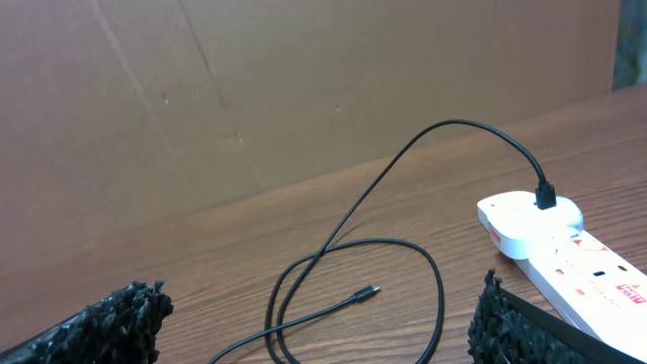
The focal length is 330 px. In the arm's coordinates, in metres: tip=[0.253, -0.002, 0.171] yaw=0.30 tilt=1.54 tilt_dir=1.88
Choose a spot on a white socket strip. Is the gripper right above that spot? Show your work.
White socket strip: at (566, 251)
Spot straight below the gripper: below the image
Offset right in the image ≈ 0.167 m
Offset up in the image ≈ 0.150 m
Image right, in the arm's axes = (cos(yaw), sin(yaw)) = (cos(0.30), sin(0.30)) = (0.955, 0.296)
Image up, in the arm's axes = (-sin(yaw), cos(yaw)) = (-0.296, 0.955)
Move = offset right · image right + offset up · image up = 0.167 · (0.955, 0.296) + 0.150 · (-0.296, 0.955) = (0.115, 0.193) m
Target = tip + move = (0.253, -0.002) + (0.115, 0.193) = (0.368, 0.191) m
Length of the move = √(0.115² + 0.193²) = 0.225 m
Lined up (within 0.02 m)? 0.225 ≥ 0.02, so no
